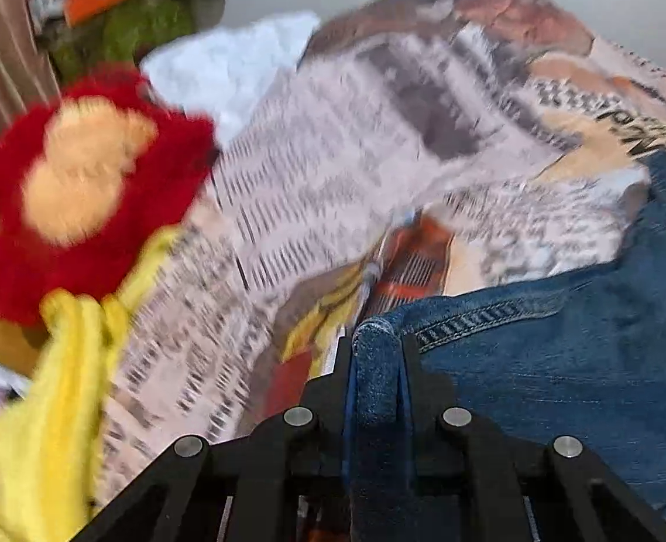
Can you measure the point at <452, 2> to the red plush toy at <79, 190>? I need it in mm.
about 503 mm

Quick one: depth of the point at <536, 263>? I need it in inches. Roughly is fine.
about 7 in

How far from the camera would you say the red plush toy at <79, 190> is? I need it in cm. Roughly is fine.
about 24 cm

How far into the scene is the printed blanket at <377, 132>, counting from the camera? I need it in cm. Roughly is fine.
about 29 cm

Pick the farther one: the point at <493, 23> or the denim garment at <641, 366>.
the point at <493, 23>

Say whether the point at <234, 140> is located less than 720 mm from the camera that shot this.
yes

